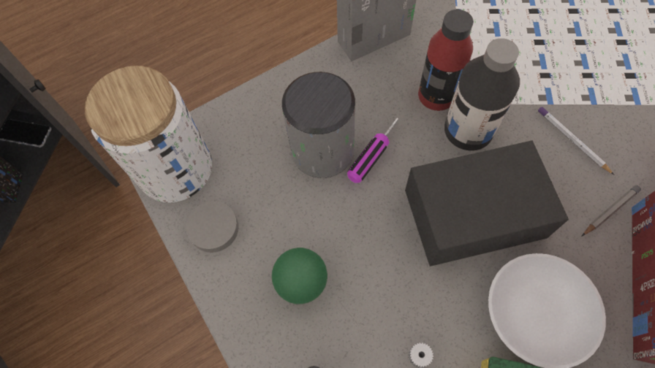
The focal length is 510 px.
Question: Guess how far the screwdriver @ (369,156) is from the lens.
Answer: About 58.4 cm from the camera.

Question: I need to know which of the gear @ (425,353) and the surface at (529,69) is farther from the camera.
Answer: The surface at (529,69) is more distant.

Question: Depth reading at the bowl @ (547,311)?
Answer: Approximately 52.2 cm.

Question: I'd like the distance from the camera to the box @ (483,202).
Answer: I'd say 51.3 cm.

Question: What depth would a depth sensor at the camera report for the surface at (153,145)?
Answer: 47.5 cm, roughly.

